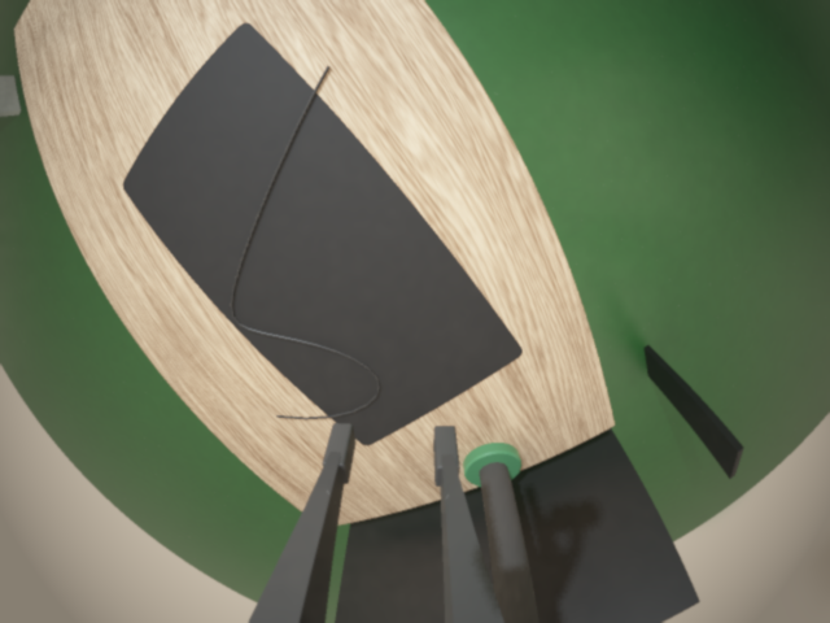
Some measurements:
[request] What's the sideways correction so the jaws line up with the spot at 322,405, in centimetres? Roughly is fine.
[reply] 12 centimetres to the left
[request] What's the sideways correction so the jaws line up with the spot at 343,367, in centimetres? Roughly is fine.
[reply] 8 centimetres to the left
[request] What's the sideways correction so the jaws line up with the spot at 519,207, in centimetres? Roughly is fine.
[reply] 12 centimetres to the right
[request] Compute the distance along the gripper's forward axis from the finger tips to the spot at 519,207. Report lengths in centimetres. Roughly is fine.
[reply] 24 centimetres
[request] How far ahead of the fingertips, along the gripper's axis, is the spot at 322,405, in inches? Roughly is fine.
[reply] 9 inches
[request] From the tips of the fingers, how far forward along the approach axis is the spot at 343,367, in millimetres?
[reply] 236 millimetres
